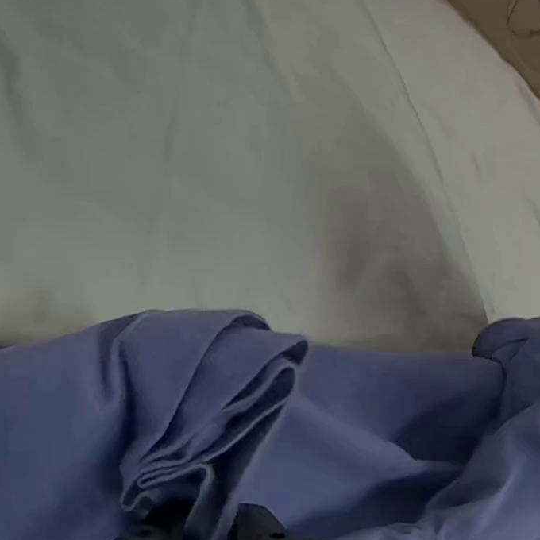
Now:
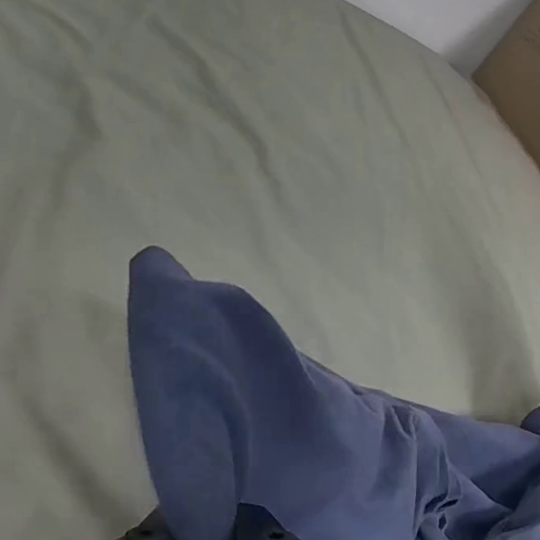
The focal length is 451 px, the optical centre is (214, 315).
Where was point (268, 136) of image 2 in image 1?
[34, 54]
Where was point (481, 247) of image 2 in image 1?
[364, 123]
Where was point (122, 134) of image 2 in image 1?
out of view
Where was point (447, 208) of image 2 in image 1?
[310, 83]
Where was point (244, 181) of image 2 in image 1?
out of view
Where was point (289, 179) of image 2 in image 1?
[44, 96]
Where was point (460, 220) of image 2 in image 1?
[331, 94]
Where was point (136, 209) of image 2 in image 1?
out of view
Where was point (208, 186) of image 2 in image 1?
out of view
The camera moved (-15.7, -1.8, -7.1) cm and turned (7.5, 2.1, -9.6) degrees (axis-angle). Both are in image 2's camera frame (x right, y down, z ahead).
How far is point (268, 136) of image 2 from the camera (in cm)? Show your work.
In image 1: (34, 54)
Lens distortion: too large to triangulate
Depth ~ 36.6 cm
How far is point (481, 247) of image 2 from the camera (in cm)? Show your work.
In image 1: (364, 123)
Lens distortion: too large to triangulate
Depth ~ 43.1 cm
